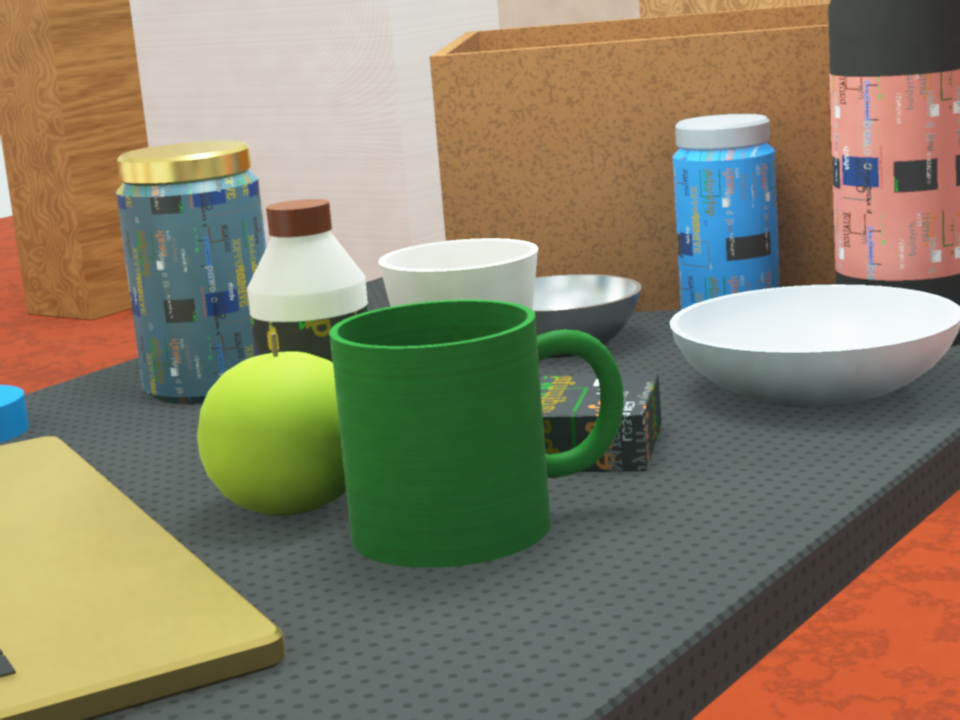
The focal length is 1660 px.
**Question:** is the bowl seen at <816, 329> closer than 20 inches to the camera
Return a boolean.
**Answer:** false

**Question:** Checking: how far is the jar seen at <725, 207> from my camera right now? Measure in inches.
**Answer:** 38.4

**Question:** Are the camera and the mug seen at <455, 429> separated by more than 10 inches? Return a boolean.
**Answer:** true

